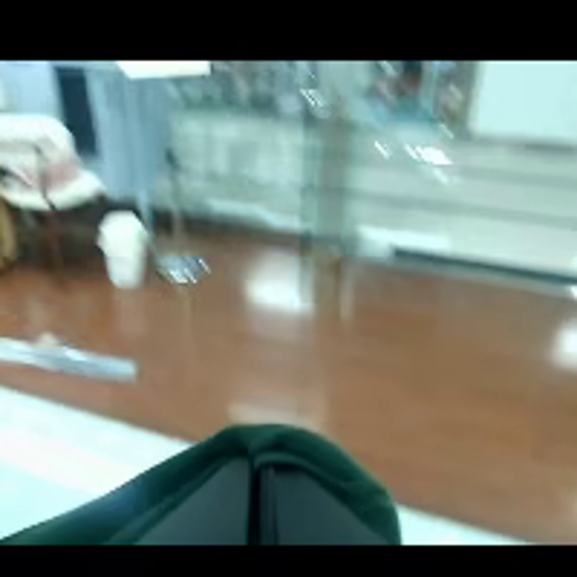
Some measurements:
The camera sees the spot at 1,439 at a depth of 100.7 cm.
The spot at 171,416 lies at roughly 107.1 cm from the camera.
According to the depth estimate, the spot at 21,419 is 105.4 cm from the camera.
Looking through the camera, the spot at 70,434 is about 102.5 cm away.
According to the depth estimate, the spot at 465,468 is 97.8 cm from the camera.
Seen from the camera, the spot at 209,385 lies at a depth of 115.1 cm.
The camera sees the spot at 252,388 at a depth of 114.3 cm.
